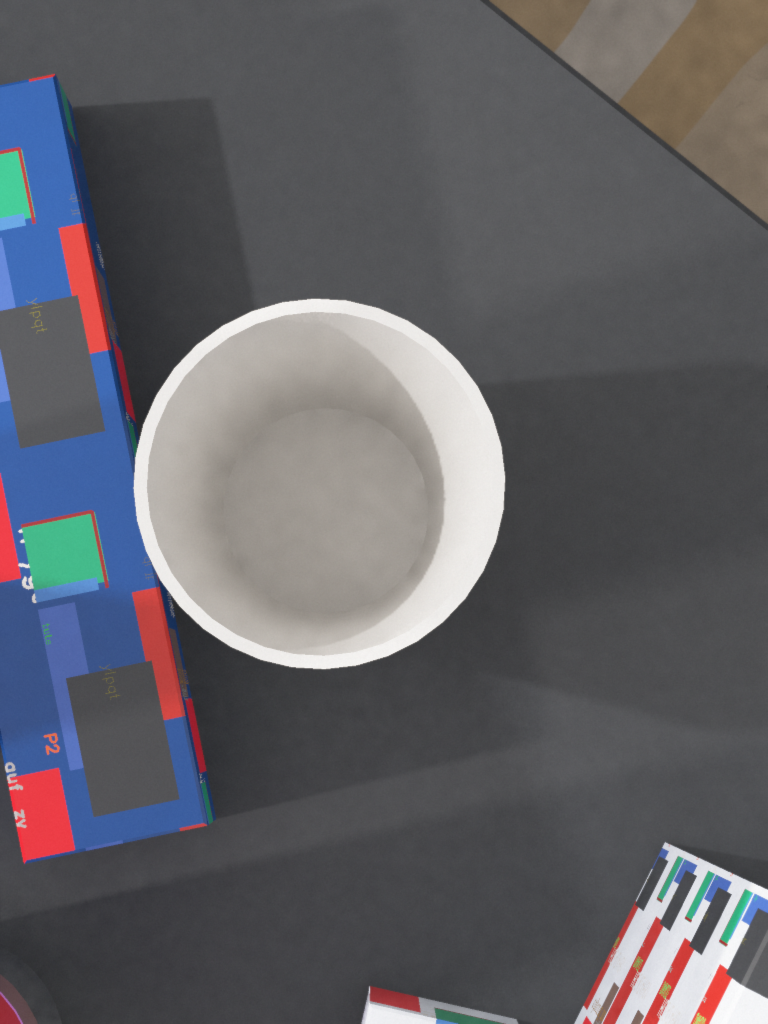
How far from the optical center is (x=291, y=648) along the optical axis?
0.63 metres

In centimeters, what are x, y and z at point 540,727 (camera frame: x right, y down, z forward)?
(4.1, 5.7, 71.7)

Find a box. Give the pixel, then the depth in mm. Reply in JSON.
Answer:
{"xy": [77, 528], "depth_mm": 681}

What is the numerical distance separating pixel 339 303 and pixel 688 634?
149 millimetres

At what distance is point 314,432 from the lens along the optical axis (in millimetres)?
718

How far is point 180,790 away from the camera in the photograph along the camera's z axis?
676 millimetres

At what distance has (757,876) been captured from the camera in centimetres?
71.4

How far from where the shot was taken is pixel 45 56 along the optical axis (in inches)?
28.70

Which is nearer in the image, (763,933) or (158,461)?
(763,933)

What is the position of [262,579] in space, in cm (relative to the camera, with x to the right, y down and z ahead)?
(-3.2, 1.8, 71.5)

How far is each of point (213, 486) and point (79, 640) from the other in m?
0.06

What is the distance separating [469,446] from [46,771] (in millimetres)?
134

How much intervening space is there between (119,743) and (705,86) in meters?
0.75

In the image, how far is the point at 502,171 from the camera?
2.386 feet

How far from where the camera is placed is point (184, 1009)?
71.1cm

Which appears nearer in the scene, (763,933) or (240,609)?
(763,933)

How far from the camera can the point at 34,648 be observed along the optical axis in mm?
679
